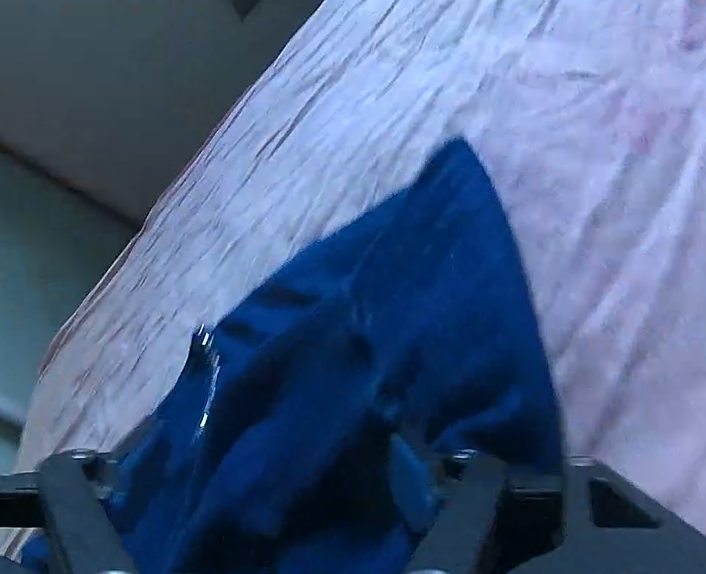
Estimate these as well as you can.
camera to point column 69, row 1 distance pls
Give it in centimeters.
111.4 centimeters

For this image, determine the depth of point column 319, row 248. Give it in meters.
0.246 meters

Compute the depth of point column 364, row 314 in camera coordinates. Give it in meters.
0.177 meters

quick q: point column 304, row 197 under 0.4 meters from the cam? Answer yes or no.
yes

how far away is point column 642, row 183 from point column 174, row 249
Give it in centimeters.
42.0 centimeters

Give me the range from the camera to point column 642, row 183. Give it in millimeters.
134 millimeters

